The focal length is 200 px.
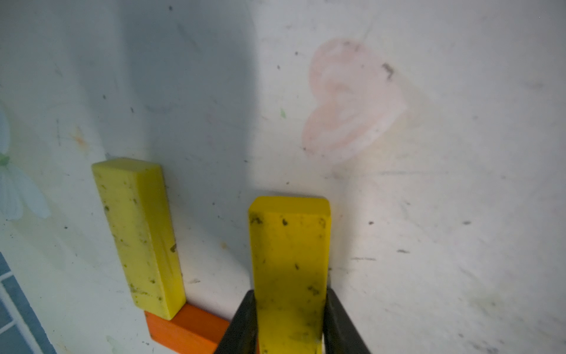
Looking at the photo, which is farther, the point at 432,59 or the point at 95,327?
the point at 95,327

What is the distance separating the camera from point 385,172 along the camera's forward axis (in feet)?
0.225

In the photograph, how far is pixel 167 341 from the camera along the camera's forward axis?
12.8 cm

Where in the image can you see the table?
(429, 214)

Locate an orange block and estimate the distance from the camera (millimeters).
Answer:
[187, 331], 117 millimeters

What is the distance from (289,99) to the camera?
0.233 ft

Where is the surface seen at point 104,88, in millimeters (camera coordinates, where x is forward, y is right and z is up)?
(94, -85, 42)

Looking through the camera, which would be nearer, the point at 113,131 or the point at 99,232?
the point at 113,131

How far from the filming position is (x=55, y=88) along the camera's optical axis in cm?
10.4

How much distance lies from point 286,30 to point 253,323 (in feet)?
0.330

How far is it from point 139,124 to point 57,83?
5.4 cm

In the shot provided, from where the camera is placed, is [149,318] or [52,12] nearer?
[52,12]

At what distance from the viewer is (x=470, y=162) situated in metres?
0.061

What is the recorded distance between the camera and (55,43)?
94mm

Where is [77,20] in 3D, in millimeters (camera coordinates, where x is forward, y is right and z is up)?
(86, -91, 66)

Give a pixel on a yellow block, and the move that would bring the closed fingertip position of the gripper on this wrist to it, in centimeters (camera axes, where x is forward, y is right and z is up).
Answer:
(289, 245), offset (-2.3, 0.1, 3.0)

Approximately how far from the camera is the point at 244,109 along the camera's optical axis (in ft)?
0.252

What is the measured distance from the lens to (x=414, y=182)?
0.220 ft

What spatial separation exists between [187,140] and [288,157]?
0.156ft
